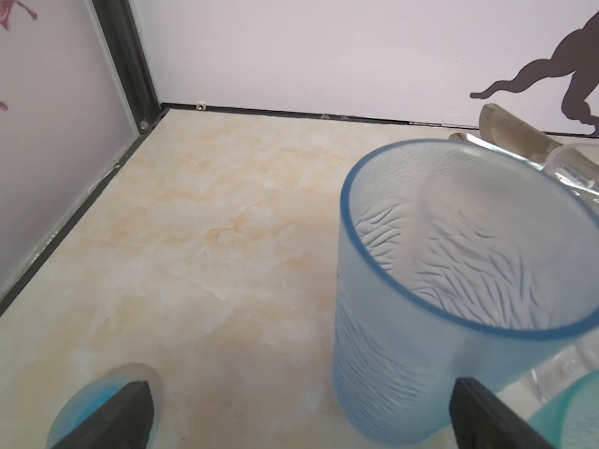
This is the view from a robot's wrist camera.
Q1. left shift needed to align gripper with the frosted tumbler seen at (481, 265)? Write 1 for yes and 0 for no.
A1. 0

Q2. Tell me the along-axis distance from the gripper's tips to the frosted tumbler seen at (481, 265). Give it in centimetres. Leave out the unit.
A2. 5.9

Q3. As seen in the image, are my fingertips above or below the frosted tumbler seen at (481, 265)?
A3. below

